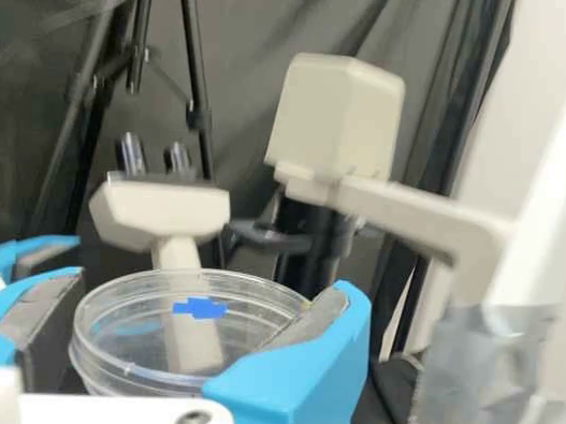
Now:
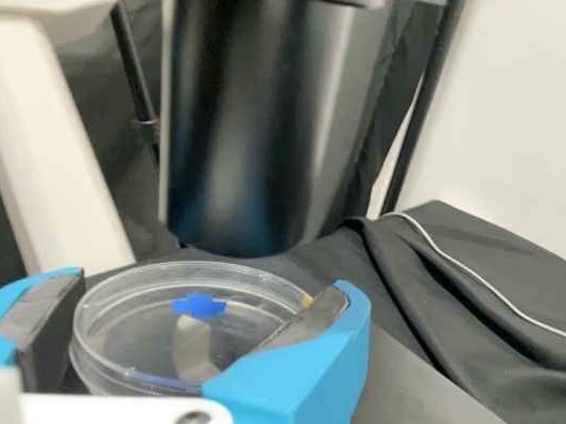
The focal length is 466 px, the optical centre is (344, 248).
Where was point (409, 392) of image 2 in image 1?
out of view
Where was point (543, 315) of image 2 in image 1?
out of view
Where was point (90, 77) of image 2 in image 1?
hidden
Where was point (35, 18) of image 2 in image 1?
[191, 240]
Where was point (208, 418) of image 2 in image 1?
on the gripper
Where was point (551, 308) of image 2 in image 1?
out of view
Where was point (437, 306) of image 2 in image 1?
out of view
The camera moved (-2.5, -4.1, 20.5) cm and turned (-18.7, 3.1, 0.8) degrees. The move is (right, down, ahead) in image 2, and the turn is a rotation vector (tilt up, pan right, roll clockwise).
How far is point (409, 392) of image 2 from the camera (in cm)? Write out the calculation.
Same point in image 1: out of view, so can't triangulate
Estimated depth ~ 20.9 cm
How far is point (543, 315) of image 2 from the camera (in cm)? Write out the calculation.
Same point in image 1: out of view, so can't triangulate
Estimated depth ~ 63.6 cm
